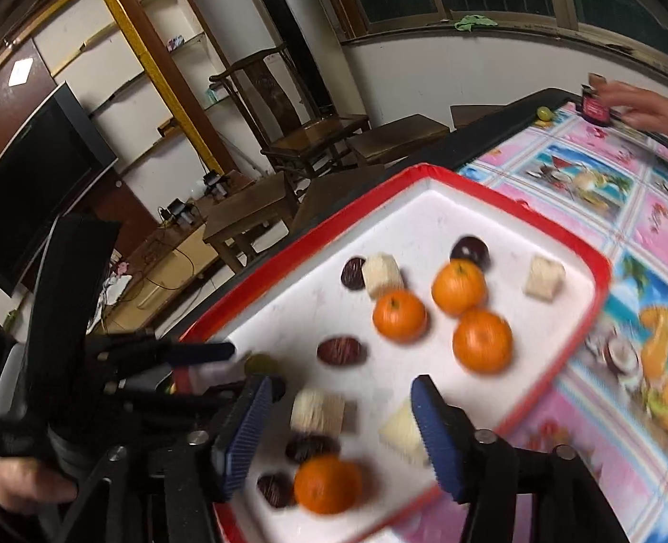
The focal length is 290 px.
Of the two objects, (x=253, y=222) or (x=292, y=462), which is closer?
(x=292, y=462)

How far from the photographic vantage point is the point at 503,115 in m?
0.365

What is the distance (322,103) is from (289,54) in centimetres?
37.5

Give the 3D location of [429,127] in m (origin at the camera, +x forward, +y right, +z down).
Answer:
(1.018, 0.368, -0.577)

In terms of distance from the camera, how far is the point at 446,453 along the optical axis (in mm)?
68

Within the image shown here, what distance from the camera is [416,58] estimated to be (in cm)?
125.2

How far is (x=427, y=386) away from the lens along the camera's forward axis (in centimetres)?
9.9

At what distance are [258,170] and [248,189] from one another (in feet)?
2.759

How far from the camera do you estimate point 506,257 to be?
199mm

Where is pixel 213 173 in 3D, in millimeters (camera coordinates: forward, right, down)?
(1559, -700, -591)

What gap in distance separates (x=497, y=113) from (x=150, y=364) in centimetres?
54.6

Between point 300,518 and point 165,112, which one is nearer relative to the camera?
point 300,518

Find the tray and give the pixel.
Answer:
(599, 286)

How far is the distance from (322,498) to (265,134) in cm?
168.9

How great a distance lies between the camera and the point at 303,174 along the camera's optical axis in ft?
4.296

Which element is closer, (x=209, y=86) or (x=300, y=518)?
(x=300, y=518)

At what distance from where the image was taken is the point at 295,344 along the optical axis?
21.3cm

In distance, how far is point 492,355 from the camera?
0.438ft
